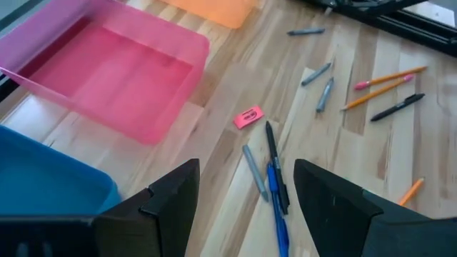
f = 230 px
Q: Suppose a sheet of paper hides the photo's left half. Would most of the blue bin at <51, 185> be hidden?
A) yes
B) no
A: A)
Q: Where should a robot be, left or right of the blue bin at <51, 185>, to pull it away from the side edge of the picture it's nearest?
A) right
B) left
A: A)
